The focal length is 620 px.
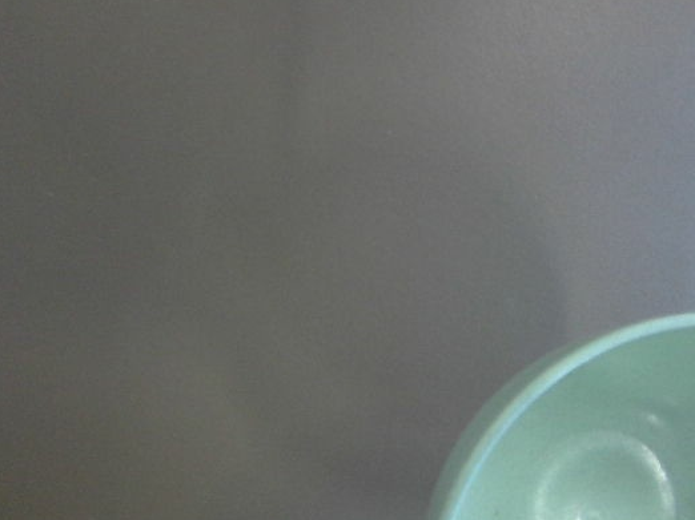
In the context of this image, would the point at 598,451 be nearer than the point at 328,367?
Yes

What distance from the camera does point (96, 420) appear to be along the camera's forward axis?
0.223 m

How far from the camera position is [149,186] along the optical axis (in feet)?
0.745

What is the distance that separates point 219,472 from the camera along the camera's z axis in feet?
0.749

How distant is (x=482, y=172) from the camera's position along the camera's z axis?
243 millimetres

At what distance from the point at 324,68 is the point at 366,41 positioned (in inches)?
0.79

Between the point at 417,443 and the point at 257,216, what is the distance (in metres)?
0.106

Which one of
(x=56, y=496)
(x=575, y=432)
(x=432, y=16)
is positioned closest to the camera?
(x=575, y=432)

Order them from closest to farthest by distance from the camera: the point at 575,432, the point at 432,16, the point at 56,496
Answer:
the point at 575,432, the point at 56,496, the point at 432,16

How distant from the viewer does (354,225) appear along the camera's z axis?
23.6 cm

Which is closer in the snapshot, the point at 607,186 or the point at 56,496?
the point at 56,496

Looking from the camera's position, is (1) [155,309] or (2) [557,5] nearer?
(1) [155,309]

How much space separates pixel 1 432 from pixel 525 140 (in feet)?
0.723

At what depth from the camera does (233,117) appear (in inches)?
9.10

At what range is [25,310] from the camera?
221mm

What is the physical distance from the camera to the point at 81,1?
225 mm

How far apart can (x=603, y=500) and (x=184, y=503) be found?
14.3 cm

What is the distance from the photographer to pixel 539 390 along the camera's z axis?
17.7 cm

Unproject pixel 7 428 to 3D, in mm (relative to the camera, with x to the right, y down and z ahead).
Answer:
(-117, 58, 220)

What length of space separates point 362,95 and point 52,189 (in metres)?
0.117

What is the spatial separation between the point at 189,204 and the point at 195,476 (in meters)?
0.099

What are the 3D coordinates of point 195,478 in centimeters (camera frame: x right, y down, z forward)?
(-5.5, 7.9, 22.7)

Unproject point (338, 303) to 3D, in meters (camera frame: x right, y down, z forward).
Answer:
(-0.003, 0.017, 0.235)
